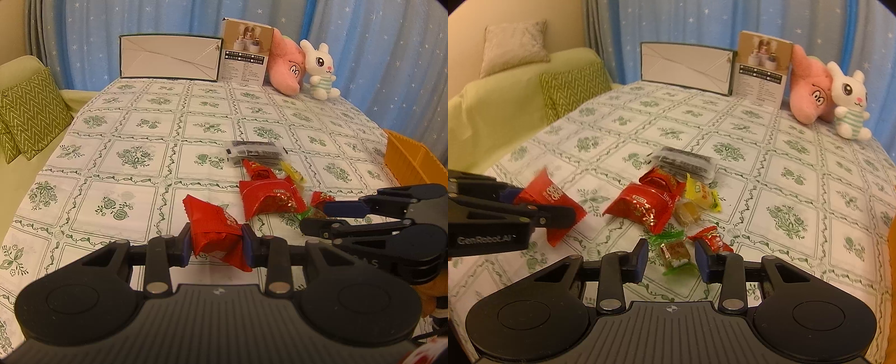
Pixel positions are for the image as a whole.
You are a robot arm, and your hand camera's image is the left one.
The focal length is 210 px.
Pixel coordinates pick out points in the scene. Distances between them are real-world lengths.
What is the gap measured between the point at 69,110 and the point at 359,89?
146.7 cm

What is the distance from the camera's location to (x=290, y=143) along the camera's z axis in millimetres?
341

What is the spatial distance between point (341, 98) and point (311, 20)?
32.9 centimetres

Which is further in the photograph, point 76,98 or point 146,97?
point 76,98

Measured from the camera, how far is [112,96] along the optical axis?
39.2 cm

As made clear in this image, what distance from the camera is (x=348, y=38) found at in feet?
1.949

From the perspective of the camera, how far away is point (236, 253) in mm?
136

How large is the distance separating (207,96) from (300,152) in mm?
237

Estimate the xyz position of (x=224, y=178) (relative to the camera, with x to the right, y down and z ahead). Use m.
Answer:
(0.006, 0.002, 0.251)

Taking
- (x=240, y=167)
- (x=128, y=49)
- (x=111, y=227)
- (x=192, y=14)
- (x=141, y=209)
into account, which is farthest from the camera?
(x=192, y=14)

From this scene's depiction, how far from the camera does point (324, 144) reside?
35.7 cm

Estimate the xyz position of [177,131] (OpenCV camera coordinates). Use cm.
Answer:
(-6.5, -7.0, 31.7)

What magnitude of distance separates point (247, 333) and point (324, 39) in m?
0.887

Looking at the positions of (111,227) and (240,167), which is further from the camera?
(240,167)

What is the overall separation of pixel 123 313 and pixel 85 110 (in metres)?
0.415

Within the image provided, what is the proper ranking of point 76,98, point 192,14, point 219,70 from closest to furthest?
point 219,70
point 192,14
point 76,98

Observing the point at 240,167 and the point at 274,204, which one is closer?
the point at 274,204

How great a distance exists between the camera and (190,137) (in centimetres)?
30.9

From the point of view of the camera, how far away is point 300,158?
0.310 metres

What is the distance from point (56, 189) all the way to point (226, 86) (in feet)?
1.486

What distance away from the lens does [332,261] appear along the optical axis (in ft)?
0.255

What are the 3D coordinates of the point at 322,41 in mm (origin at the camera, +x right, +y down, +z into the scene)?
(399, -520, 605)

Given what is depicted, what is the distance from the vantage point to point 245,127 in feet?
1.159
